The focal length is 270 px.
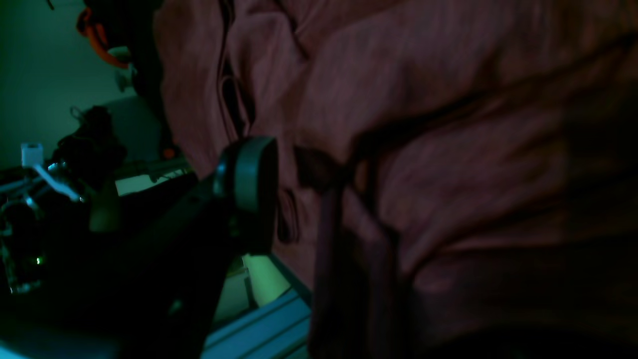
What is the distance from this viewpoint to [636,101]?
0.046m

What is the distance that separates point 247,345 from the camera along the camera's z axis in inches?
10.82

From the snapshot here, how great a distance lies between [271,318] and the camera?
294 mm
